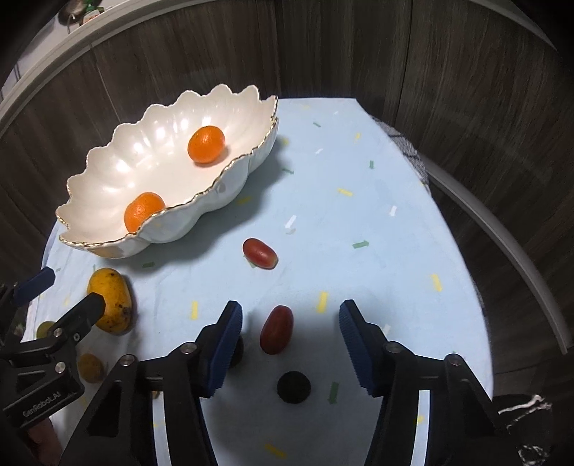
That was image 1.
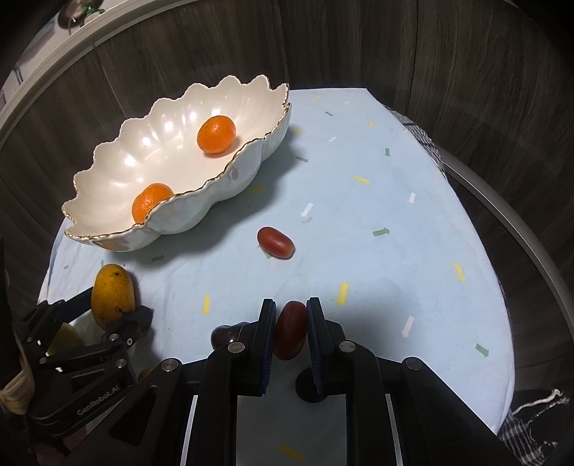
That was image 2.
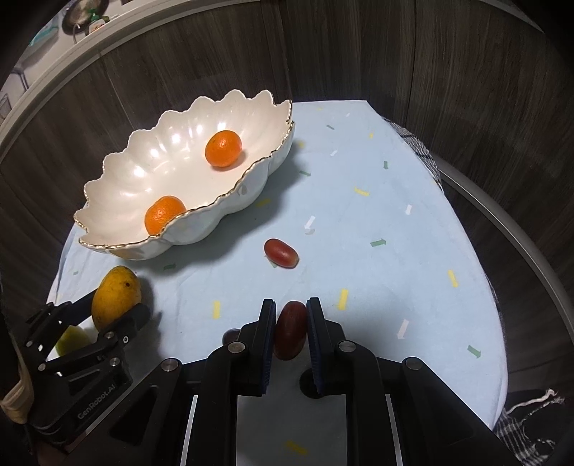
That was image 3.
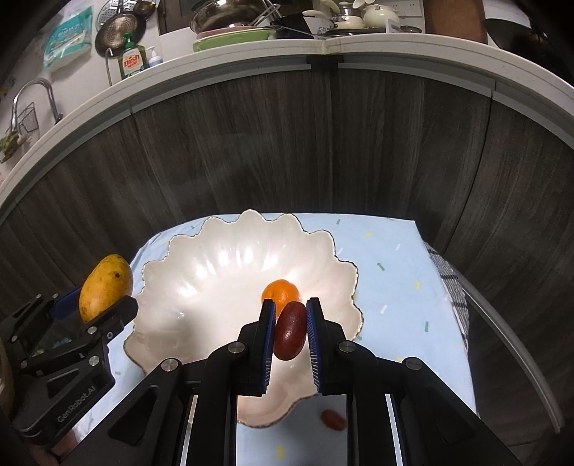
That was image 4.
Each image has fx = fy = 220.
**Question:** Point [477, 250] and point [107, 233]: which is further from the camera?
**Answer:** point [107, 233]

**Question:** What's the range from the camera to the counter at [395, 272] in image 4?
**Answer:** about 29.5 centimetres

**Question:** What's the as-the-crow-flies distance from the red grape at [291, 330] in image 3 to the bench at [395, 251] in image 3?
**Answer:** about 11.0 centimetres

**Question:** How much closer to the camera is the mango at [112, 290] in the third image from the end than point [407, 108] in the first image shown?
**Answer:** 15.1 centimetres

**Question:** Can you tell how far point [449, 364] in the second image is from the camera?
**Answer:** about 10.1 centimetres

